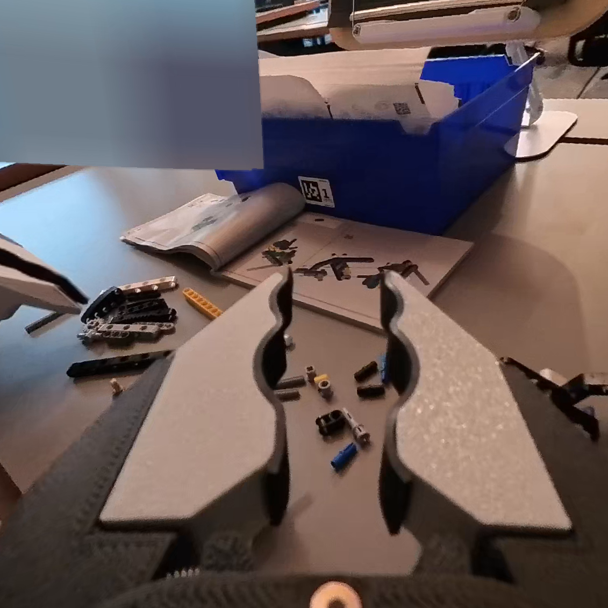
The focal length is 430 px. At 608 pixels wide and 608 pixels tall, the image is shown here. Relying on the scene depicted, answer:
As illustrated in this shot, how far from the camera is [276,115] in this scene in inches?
16.31

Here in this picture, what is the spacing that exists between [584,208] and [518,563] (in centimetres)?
39.2

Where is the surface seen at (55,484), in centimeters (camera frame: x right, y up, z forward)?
(-3.8, -2.8, 7.1)

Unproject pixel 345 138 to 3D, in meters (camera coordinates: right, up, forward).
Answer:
(0.038, 0.140, 0.366)

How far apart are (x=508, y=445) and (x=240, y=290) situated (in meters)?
0.320

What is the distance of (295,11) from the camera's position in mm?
2568

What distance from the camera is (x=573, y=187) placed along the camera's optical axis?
394 mm

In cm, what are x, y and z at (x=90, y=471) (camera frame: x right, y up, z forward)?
(-3.4, -2.7, 7.3)

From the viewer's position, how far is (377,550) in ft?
0.596

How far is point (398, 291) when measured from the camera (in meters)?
0.118

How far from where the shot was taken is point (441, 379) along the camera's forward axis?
0.086m

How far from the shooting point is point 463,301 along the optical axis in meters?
0.299

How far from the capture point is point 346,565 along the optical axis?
0.591ft

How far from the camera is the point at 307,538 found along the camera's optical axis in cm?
19.4

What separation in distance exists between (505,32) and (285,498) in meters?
0.442
